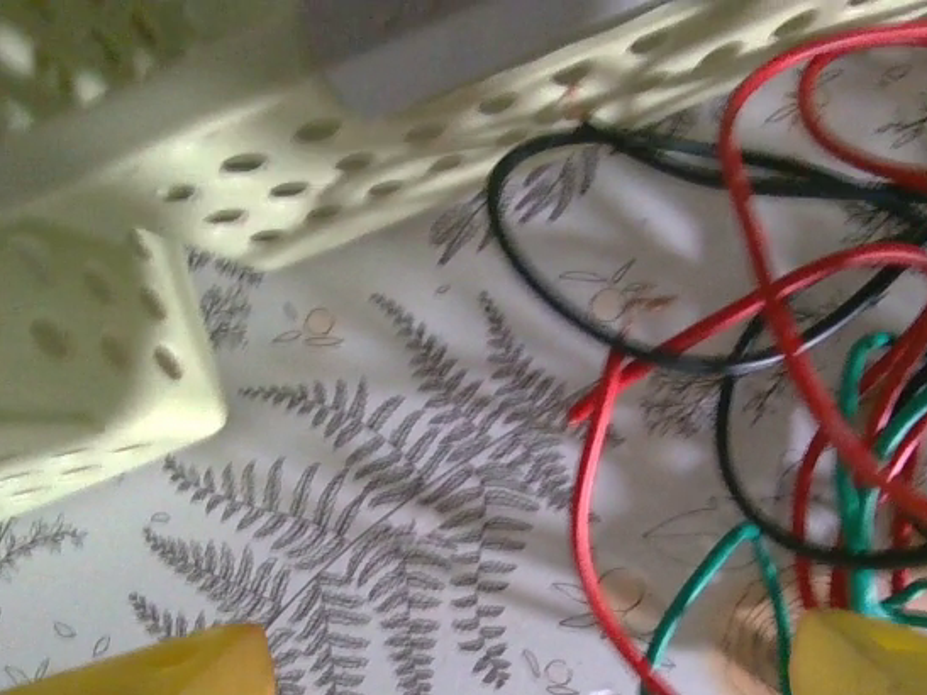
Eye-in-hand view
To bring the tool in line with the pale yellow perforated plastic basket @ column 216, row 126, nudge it left.
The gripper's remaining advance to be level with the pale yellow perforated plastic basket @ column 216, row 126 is 0.02 m.
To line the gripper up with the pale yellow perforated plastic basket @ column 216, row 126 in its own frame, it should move 0.04 m left and 0.07 m up.
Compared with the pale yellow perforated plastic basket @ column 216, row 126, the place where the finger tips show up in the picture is lower.
